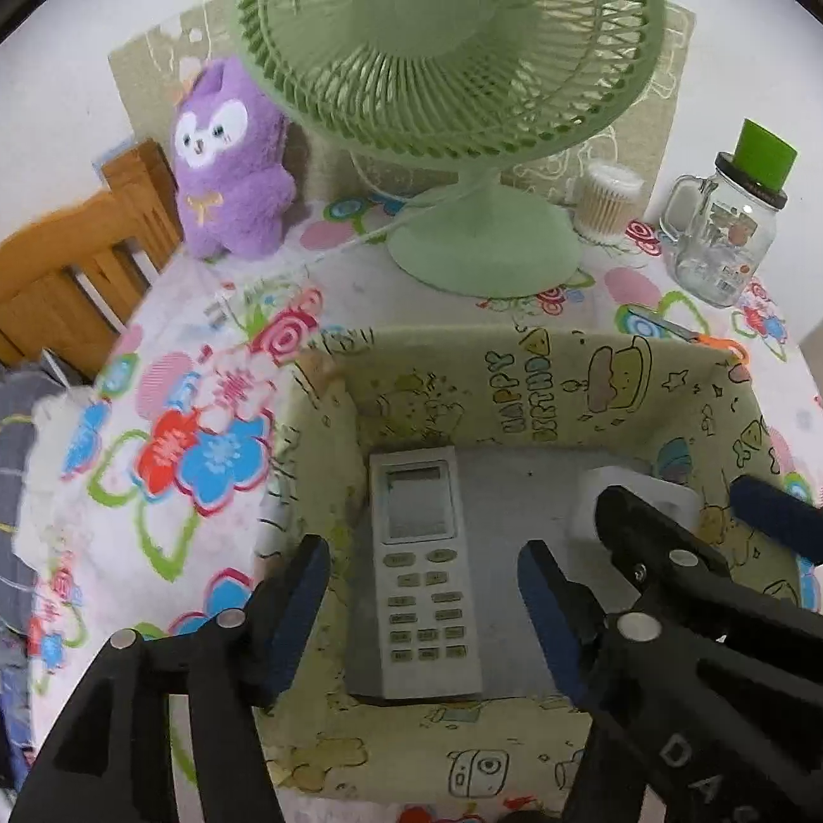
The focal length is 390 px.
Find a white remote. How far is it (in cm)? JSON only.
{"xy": [428, 644], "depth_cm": 15.4}
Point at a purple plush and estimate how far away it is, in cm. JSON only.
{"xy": [234, 187], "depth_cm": 26.2}
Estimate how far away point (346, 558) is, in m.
0.167
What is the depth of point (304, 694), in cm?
10.4
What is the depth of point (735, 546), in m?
0.125
